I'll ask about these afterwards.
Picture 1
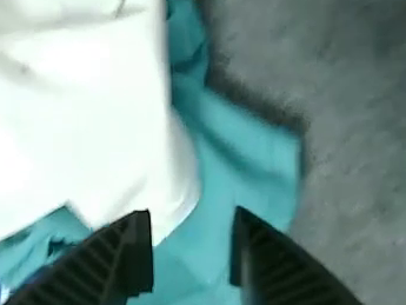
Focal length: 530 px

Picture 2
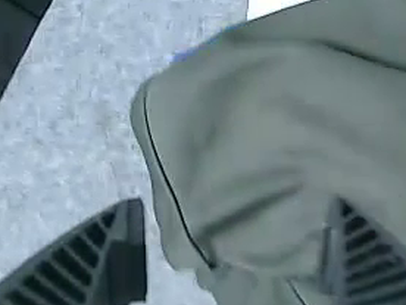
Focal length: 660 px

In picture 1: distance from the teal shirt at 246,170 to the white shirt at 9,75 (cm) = 11.0
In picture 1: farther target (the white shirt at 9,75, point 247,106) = point 247,106
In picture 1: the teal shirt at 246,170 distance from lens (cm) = 24.2
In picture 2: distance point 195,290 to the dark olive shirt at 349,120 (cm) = 16.4
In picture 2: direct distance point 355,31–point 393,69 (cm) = 3.6
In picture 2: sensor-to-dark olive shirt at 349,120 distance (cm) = 26.7
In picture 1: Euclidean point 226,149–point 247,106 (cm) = 3.7
